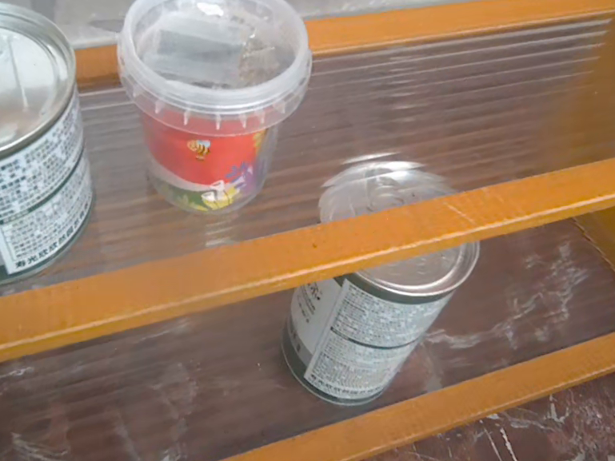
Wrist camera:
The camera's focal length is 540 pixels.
**Of the spot at (318, 456) and the spot at (49, 151), which is a longer way from the camera?**
The spot at (318, 456).

**how far away is the spot at (513, 207) from the camera in this shot
Measure in millimeters.**
253 mm.

**Please tell me the depth of the spot at (521, 251) as seen from the camera. Measure in millimeters.**
456 mm.

**What's the distance to the spot at (395, 329) from the camera position? Measure in millimeters.**
266 mm.

**camera to the spot at (461, 184) distance pls
Measure in millimeters.**
274 mm.

